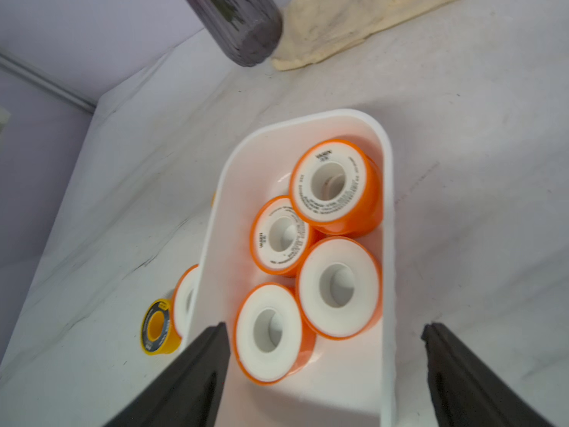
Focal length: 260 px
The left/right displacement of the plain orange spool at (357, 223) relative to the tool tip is 2.7 centimetres right.
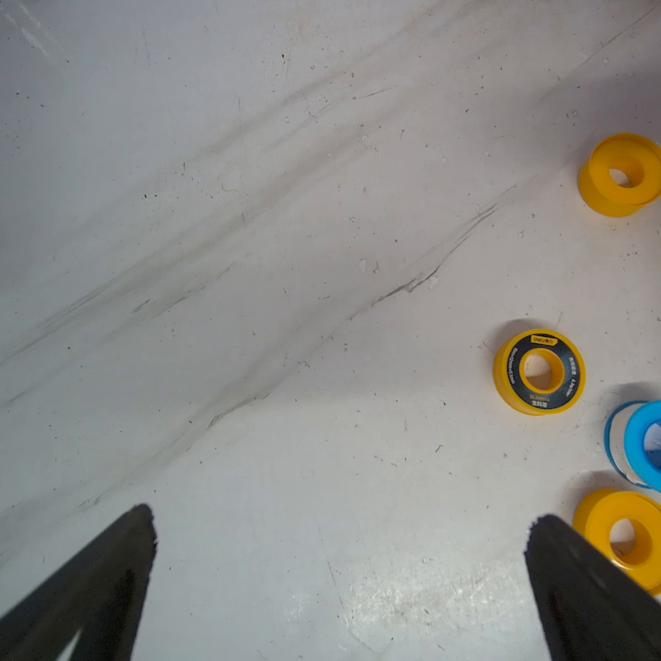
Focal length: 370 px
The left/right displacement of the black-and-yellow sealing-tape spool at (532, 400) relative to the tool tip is 11.9 centimetres right.
